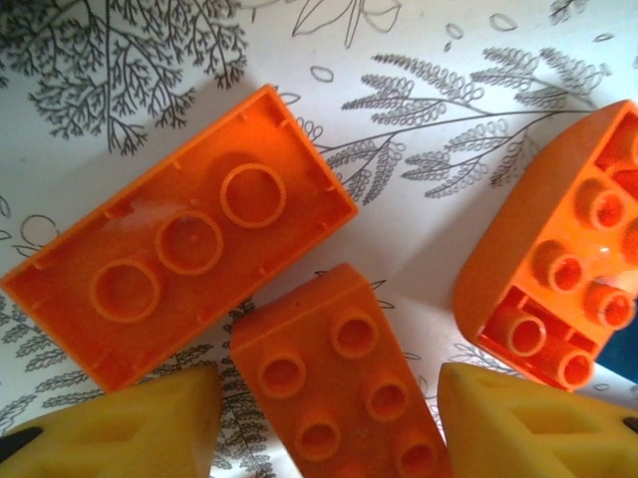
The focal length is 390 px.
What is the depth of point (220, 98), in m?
0.087
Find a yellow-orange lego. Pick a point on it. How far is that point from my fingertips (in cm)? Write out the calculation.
Where the fingertips would meet: at (329, 381), depth ≈ 9.4 cm
Yellow-orange lego: at (317, 356), depth ≈ 7.8 cm
Ahead = object depth - fingertip depth = 7.8 - 9.4 = -1.6 cm
Right of the fingertips ≈ -0.3 cm
Down from the fingertips ≈ -1.1 cm
Distance = sqrt(ahead^2 + right^2 + down^2) = sqrt((-1.6)^2 + (-0.3)^2 + (-1.1)^2) = 2.0 cm
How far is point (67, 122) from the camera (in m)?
0.082
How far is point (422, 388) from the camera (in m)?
0.107
